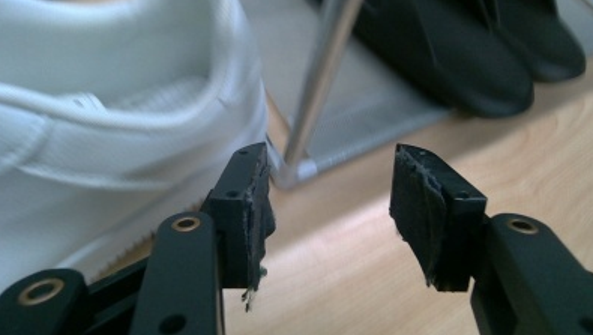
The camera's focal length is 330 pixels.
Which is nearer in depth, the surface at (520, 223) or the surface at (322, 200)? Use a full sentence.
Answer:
Of the surface at (520, 223) and the surface at (322, 200), the one in front from the camera's view is the surface at (520, 223).
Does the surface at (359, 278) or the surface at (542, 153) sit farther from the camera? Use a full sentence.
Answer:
Of the pair the surface at (359, 278) and the surface at (542, 153), the one farther out is the surface at (542, 153).
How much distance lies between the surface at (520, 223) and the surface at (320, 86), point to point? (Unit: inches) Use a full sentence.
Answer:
As the crow flies, the surface at (520, 223) to the surface at (320, 86) is 3.2 inches.
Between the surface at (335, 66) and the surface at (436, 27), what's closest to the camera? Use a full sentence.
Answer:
When the surface at (335, 66) and the surface at (436, 27) are compared by distance to the camera, the closer is the surface at (335, 66).
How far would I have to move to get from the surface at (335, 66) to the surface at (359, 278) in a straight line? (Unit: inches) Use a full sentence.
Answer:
The segment joining the surface at (335, 66) and the surface at (359, 278) has a length of 5.1 inches.
